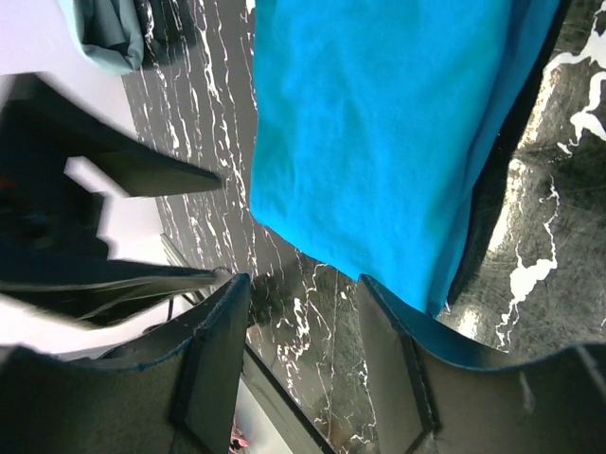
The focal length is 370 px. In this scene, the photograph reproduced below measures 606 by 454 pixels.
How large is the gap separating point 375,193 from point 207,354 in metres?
0.133

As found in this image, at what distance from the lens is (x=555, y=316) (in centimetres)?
16.1

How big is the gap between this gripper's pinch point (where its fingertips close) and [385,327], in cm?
5.7

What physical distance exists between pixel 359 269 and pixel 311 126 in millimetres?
89

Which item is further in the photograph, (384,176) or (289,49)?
(289,49)

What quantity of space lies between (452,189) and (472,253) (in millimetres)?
47

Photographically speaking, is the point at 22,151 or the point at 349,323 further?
the point at 349,323

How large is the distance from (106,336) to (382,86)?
958 millimetres

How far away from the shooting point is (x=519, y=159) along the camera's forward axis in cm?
15.0

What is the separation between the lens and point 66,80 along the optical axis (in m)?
0.648

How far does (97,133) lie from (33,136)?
0.102ft

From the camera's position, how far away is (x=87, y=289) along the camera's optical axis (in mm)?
207

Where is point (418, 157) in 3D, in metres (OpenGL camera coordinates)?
(0.049, 0.032, -0.162)

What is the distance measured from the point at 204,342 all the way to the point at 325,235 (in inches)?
6.22

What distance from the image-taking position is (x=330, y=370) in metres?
0.374

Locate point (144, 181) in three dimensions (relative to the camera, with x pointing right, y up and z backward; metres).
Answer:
(-0.110, 0.034, -0.250)

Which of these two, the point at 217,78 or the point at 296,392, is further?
the point at 296,392

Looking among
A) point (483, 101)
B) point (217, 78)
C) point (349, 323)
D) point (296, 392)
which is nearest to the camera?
point (483, 101)

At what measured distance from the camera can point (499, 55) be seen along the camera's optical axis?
12.4 centimetres

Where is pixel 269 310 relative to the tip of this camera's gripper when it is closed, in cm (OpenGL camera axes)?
(-4.4, -7.9, -30.8)

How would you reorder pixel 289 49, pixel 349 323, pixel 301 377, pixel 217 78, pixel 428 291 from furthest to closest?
pixel 301 377, pixel 217 78, pixel 349 323, pixel 289 49, pixel 428 291

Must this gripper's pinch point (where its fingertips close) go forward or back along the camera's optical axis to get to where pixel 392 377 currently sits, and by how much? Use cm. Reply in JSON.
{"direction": "back", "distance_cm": 5.8}

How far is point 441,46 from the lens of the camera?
0.137m

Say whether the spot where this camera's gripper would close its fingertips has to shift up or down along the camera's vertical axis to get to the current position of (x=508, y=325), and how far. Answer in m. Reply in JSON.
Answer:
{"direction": "down", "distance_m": 0.028}

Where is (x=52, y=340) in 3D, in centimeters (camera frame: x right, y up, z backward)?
(-57.1, -24.7, -82.3)

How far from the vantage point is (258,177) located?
0.281 m

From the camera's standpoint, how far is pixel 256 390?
642mm
